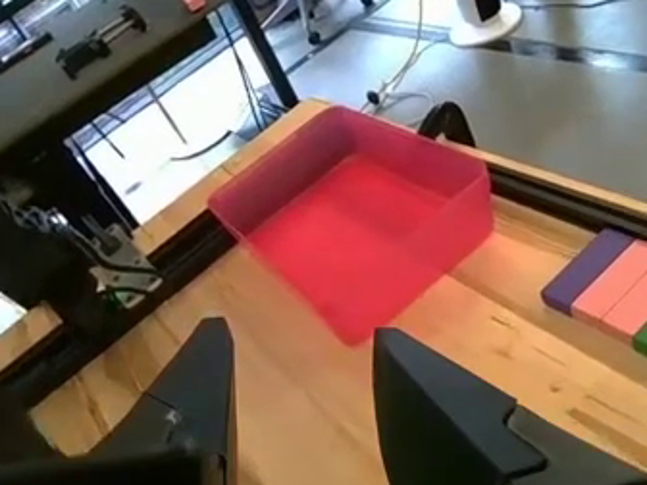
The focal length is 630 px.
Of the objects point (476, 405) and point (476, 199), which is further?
point (476, 199)

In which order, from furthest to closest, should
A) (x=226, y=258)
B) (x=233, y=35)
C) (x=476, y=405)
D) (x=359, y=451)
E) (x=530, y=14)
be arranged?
(x=233, y=35)
(x=530, y=14)
(x=226, y=258)
(x=359, y=451)
(x=476, y=405)

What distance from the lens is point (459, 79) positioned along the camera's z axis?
2544 millimetres

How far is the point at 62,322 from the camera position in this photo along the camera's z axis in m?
0.669

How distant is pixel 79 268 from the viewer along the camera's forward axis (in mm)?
625

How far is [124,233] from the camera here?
32.07 inches

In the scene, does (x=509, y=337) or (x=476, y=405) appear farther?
(x=509, y=337)

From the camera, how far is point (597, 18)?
2456 millimetres

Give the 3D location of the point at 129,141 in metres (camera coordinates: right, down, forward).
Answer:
(-1.038, -0.541, 3.286)

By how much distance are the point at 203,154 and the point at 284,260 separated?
2.253 metres

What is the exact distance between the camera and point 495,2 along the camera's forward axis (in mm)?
2776

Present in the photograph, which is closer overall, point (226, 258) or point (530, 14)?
point (226, 258)

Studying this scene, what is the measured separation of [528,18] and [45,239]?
8.394 ft

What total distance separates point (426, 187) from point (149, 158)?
2.584 m

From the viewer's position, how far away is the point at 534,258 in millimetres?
513

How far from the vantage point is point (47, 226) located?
600 millimetres

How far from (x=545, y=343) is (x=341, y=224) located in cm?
25.9

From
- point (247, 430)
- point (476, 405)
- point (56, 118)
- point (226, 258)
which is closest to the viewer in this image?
point (476, 405)

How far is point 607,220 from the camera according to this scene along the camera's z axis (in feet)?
1.620

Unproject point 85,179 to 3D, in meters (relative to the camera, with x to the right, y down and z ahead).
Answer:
(-0.386, -0.101, 0.989)

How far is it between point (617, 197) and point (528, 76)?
79.04 inches

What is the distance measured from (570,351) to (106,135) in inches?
130.01

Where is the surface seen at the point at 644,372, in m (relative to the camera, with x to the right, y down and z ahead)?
(0.202, 0.083, 0.408)
